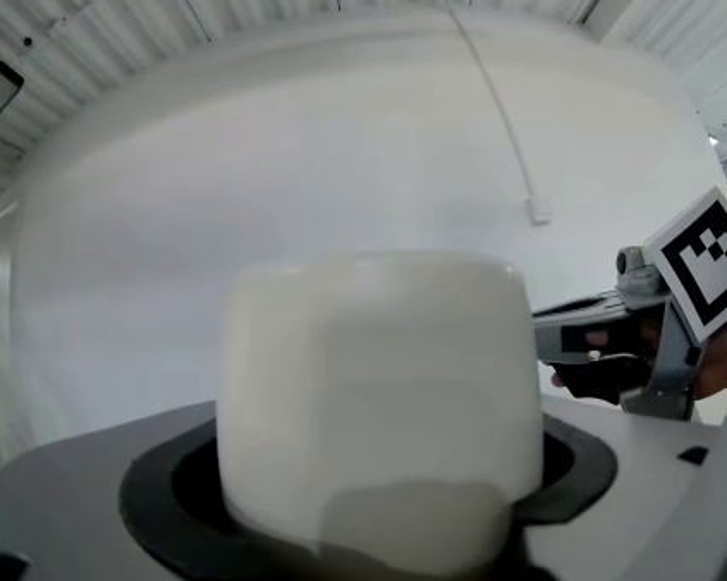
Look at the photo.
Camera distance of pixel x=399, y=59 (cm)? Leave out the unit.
79.8
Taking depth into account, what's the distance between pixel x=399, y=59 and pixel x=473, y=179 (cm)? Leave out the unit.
60.6
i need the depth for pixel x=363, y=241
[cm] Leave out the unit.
76.6
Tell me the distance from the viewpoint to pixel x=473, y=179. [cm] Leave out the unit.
75.8
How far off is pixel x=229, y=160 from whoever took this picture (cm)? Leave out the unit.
80.7
